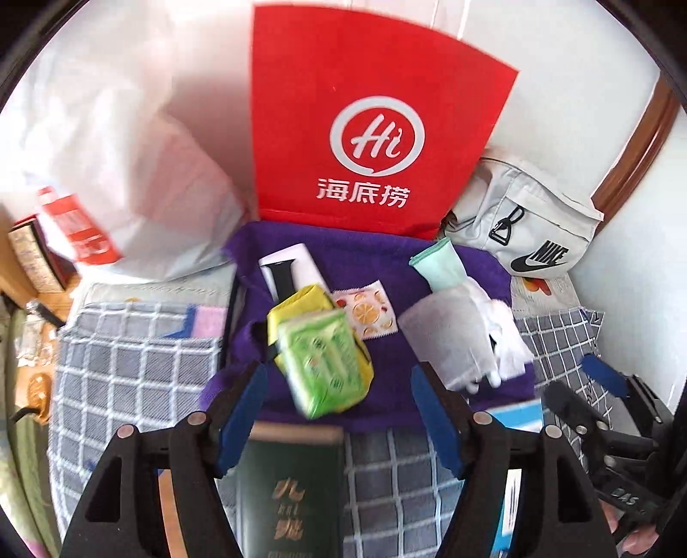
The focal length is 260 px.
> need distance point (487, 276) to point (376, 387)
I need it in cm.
21.5 cm.
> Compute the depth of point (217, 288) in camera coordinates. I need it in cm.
27.4 cm.
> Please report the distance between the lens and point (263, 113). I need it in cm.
17.5 cm.
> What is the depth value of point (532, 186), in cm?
25.1 cm.
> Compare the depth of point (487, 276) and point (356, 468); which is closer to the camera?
Point (356, 468).
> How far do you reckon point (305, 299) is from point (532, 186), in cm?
31.5 cm.
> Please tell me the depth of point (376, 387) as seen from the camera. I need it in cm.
24.8 cm.
